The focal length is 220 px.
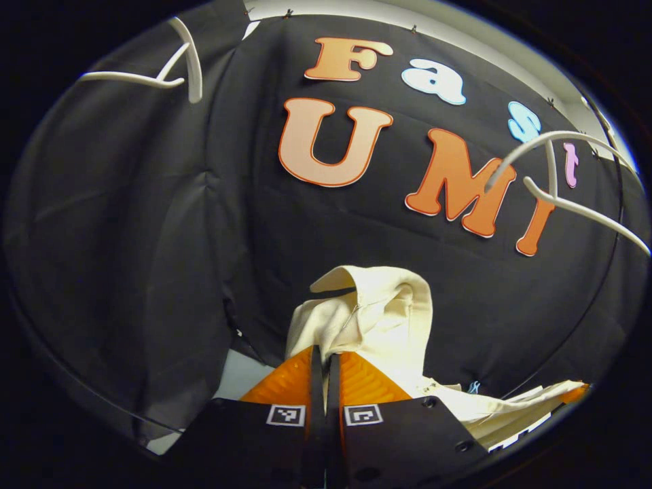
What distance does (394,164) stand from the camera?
0.584 metres

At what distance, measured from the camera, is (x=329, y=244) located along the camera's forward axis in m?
0.695

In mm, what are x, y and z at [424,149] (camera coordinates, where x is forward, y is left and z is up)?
(553, -301, 329)

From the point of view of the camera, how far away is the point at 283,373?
0.305 ft

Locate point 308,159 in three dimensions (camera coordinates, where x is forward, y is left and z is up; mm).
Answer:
(612, 52, 291)

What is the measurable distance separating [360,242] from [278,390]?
62.0 cm

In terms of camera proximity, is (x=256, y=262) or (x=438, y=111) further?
(x=256, y=262)

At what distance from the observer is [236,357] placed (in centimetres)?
91.4

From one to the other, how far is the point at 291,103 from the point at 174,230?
583mm

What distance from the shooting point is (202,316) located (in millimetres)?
708

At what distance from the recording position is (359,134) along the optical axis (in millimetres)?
567

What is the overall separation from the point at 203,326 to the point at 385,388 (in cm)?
87.4

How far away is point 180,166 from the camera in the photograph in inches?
19.41

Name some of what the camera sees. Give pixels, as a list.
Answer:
- cream garment (382, 316)

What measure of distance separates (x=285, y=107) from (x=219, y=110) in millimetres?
222

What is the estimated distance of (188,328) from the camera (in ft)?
2.088

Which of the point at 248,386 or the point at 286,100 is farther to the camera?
the point at 248,386

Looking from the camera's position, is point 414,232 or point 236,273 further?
point 236,273
